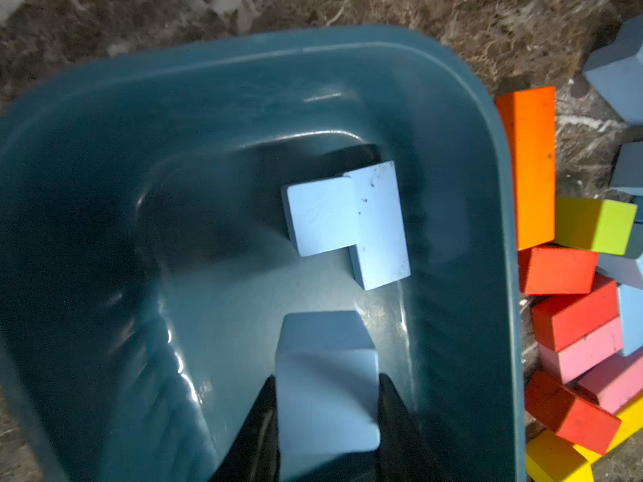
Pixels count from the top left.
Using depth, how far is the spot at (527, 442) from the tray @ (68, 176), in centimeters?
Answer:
Approximately 33.8 cm.
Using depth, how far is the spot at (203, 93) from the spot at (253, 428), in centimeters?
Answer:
Approximately 9.1 cm.
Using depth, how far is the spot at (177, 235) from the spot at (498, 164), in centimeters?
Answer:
Approximately 14.1 cm.
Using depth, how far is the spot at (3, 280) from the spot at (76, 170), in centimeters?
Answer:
Approximately 3.7 cm.
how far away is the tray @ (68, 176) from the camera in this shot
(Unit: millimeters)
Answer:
Close to 89 mm.
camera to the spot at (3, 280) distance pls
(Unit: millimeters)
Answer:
Depth: 74 mm.
